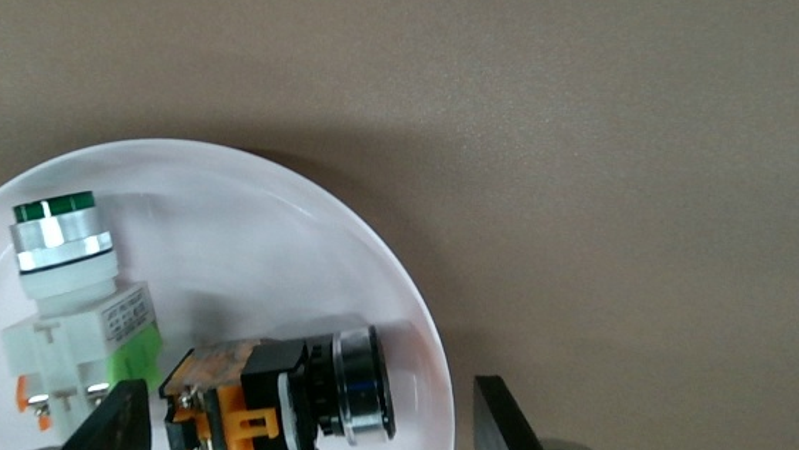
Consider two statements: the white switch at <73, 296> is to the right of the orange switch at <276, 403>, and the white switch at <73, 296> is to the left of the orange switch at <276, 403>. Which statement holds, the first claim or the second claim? the second claim
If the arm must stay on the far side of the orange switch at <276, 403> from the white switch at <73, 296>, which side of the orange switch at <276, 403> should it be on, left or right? right
